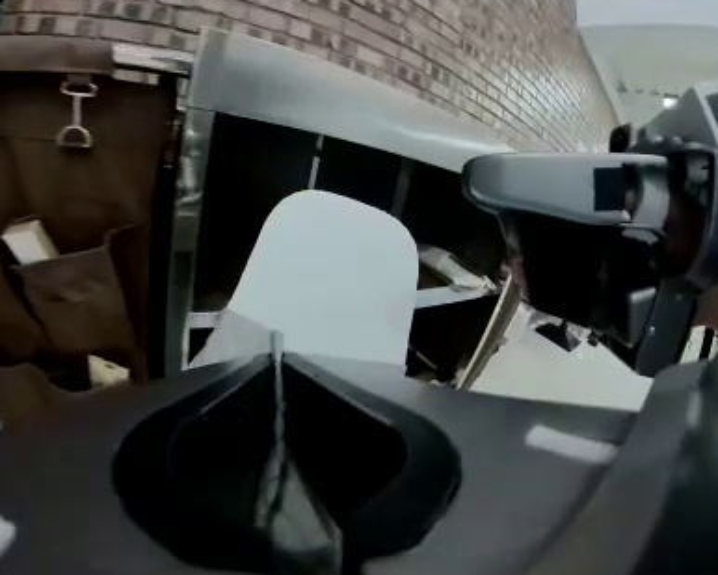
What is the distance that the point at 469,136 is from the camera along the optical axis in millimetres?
418

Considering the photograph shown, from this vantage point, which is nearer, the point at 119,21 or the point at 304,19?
the point at 119,21

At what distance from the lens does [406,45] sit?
788 mm

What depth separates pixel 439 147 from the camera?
0.39 meters

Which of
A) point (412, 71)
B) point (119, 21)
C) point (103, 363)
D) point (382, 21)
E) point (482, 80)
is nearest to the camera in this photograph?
point (103, 363)

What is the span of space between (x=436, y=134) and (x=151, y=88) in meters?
0.37

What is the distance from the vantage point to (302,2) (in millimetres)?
536

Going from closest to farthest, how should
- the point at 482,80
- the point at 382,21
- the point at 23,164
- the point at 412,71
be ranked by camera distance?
the point at 23,164
the point at 382,21
the point at 412,71
the point at 482,80

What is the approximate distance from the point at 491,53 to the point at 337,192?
3.563 ft

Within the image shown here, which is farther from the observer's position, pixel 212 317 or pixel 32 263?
pixel 212 317

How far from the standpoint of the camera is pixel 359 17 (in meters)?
0.65

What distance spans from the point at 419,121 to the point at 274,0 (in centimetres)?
63.3

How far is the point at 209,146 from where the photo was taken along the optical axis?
20.9cm

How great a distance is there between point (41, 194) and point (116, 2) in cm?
64.6

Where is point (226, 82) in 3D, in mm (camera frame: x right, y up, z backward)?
(-112, 186, -190)

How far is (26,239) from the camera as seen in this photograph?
5.00 inches

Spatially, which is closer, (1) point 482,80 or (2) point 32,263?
(2) point 32,263

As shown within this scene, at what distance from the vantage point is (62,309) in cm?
18.1

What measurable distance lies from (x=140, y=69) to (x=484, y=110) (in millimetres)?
1425

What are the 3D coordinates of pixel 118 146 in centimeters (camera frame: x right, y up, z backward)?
(-21.7, 12.5, -17.1)

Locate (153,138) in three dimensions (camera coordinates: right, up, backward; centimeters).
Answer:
(-18.6, 13.5, -18.8)

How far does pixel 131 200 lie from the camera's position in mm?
203

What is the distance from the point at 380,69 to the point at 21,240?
102.2cm
